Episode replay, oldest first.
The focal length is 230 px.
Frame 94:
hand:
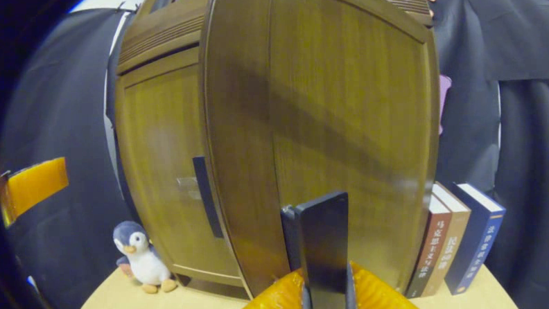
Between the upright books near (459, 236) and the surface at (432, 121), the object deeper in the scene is the upright books near (459, 236).
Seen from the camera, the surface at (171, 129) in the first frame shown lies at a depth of 337 mm.
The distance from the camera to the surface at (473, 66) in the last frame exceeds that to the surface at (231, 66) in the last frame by 484 mm.
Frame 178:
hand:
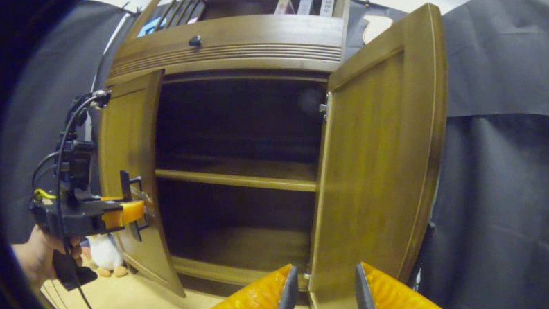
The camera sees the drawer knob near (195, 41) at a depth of 370 mm.
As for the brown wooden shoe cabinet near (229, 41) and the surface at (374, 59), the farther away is the brown wooden shoe cabinet near (229, 41).
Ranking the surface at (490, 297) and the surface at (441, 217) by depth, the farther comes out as the surface at (441, 217).
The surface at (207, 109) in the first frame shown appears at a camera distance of 133 mm.
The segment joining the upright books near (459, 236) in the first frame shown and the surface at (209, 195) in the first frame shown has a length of 444 mm.
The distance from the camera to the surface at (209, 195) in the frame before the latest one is 313 mm.
